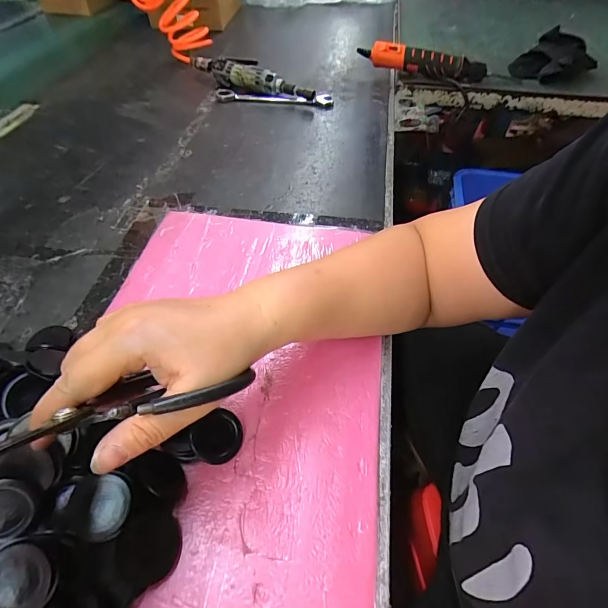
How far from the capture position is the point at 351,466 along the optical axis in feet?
0.975

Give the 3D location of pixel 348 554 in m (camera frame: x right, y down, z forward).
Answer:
(0.031, 0.174, 0.261)

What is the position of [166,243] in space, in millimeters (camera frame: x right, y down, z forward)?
(-166, -73, 453)

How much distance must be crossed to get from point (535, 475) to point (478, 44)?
100.9 cm

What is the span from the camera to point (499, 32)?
3.049 ft

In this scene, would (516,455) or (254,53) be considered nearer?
(516,455)

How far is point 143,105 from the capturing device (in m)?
0.665

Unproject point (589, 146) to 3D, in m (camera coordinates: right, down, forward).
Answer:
(0.165, -0.091, 0.217)

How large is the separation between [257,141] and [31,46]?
25.58 inches

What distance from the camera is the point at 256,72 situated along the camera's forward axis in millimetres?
692

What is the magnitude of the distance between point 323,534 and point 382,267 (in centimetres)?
20.7

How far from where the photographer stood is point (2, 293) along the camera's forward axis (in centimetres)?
40.2

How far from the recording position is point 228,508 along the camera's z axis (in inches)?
10.89

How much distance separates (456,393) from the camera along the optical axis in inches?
20.49

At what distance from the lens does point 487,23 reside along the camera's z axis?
945 mm

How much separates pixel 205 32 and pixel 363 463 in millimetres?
846

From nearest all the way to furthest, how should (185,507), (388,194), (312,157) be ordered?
1. (185,507)
2. (388,194)
3. (312,157)

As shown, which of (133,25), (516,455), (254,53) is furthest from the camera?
(254,53)

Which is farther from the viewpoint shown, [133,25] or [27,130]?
[133,25]

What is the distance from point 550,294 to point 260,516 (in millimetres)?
249

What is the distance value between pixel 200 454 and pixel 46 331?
21.0 centimetres

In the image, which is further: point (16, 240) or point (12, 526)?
point (16, 240)

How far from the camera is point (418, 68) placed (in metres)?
0.728
